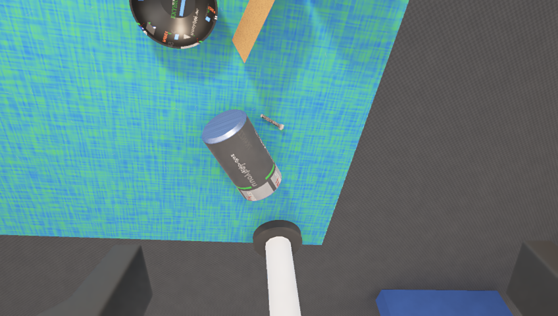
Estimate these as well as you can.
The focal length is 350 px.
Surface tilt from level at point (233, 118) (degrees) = 90
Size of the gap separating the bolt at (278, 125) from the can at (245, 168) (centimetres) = 2
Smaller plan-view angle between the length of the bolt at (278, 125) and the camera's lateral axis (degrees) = 37
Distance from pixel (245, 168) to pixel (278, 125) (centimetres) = 8
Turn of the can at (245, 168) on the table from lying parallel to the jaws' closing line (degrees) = 68
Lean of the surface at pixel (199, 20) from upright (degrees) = 52
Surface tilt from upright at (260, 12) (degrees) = 17
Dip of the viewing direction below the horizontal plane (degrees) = 52
